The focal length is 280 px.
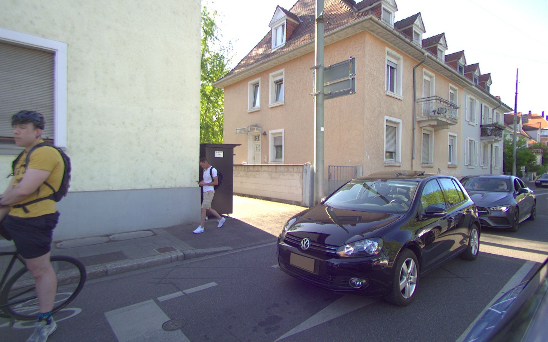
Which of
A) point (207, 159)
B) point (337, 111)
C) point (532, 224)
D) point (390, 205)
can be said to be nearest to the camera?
point (390, 205)

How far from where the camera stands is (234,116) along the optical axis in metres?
19.9

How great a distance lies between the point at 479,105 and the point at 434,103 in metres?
9.02

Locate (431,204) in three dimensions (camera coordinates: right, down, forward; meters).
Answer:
(2.19, 0.48, 3.84)

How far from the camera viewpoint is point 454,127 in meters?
19.0

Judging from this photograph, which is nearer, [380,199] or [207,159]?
[380,199]

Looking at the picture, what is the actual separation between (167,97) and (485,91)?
81.7 feet

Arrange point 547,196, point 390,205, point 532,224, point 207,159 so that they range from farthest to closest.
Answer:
1. point 547,196
2. point 532,224
3. point 207,159
4. point 390,205

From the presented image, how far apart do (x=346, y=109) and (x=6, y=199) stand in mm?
12215

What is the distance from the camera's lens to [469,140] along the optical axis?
2098 cm

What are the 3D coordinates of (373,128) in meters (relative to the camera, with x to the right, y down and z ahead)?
(4.56, -1.65, 12.53)

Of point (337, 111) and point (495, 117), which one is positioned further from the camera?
point (495, 117)

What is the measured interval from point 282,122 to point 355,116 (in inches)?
187

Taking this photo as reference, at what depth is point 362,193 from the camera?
205 inches

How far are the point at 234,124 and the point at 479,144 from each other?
19429mm

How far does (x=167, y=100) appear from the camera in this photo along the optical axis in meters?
6.70

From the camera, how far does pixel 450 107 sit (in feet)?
55.8

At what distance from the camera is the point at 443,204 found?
3610 millimetres

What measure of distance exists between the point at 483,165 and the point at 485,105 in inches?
187

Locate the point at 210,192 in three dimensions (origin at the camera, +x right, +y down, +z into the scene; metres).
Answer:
(-1.35, 0.54, 6.44)

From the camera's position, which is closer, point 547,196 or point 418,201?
point 418,201

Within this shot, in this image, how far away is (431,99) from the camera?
55.6 feet

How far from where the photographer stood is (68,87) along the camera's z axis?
543cm
